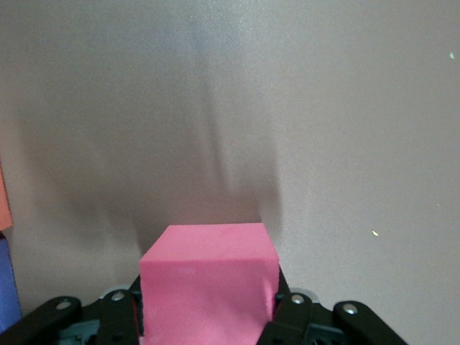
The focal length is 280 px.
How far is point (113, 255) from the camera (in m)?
0.17
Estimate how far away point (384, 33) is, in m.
0.17
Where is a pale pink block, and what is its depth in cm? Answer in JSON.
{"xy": [210, 277], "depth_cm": 11.4}
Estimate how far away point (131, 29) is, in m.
0.16
